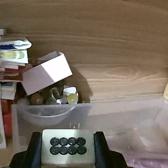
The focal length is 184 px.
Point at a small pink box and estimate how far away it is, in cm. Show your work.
Pixel: (47, 73)
Endpoints: (21, 83), (67, 61)
Size in the image = sqrt((67 - 21)**2 + (83 - 61)**2) = 51 px
Real size ~ 7.0 cm
Distance = focal length * real size / size in the image = 184 * 7.0 / 51 = 25.3 cm
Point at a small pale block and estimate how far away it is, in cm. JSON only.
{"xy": [68, 148], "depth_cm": 10.9}
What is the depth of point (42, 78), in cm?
25.2
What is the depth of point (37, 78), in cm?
25.1
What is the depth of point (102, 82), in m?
0.38
